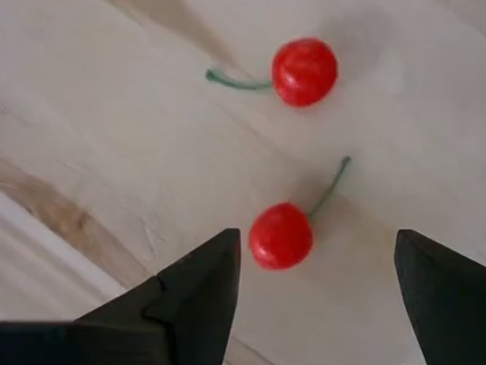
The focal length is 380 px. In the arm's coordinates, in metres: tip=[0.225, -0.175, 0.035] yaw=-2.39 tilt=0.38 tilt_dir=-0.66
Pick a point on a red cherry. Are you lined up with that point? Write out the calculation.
Red cherry: at (305, 66)
Going straight down, the gripper lands at: (323, 231)
Gap right in the picture ≈ -0.006 m
Gap up in the picture ≈ 0.063 m
Picture right, in the arm's axes = (cos(yaw), sin(yaw)) = (cos(-2.39), sin(-2.39)) = (-0.731, -0.683)
Picture up, in the arm's axes = (-sin(yaw), cos(yaw)) = (0.683, -0.731)
Move = gap right × picture right + gap up × picture up = -0.006 × (-0.731, -0.683) + 0.063 × (0.683, -0.731) = (0.047, -0.042) m
New position = tip + move = (0.225, -0.175) + (0.047, -0.042) = (0.272, -0.217) m
Length of the move = √(0.047² + (-0.042)²) = 0.063 m
Lined up (within 0.02 m)? 0.063 ≥ 0.02, so no
